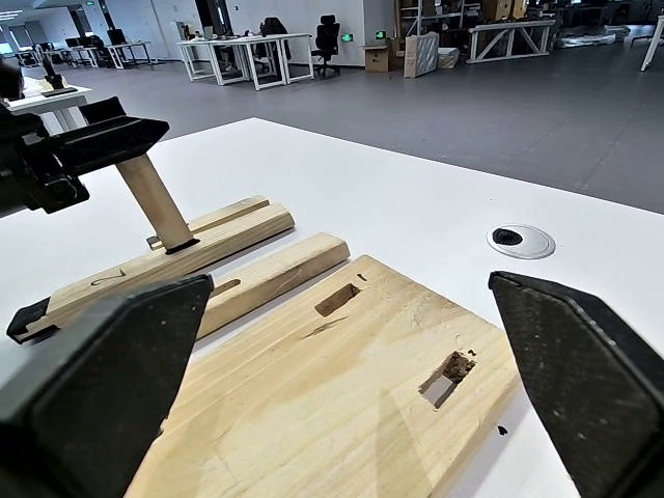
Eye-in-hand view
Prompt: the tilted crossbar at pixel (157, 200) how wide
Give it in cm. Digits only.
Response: 2.5

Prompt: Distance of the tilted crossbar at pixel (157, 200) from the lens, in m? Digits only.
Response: 0.270

